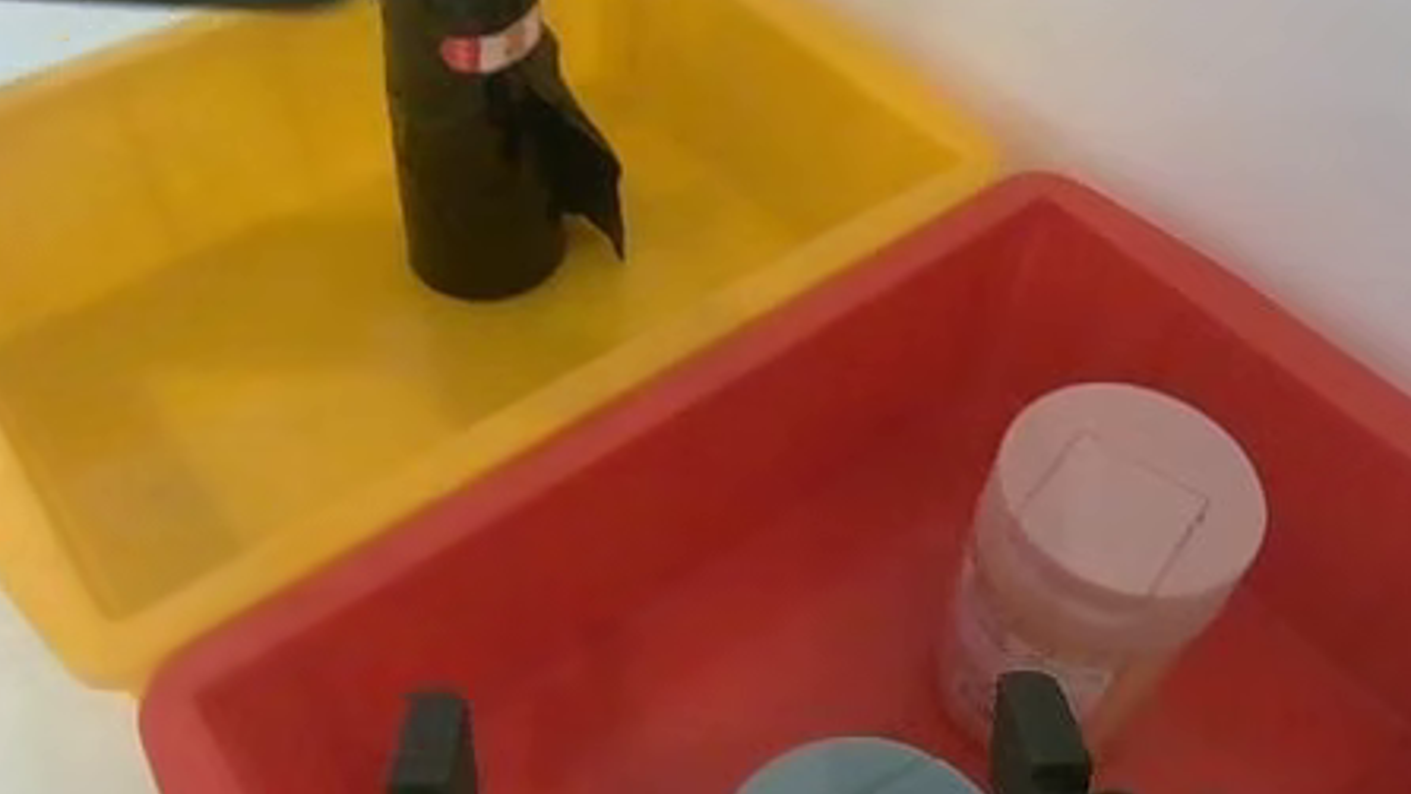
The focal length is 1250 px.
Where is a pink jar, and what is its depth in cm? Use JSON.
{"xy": [1124, 507], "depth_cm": 22.8}
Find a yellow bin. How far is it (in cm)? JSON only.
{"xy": [175, 374], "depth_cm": 35.0}
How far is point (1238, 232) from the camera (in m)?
0.30
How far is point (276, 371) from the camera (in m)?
0.35
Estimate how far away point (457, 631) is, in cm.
25.3
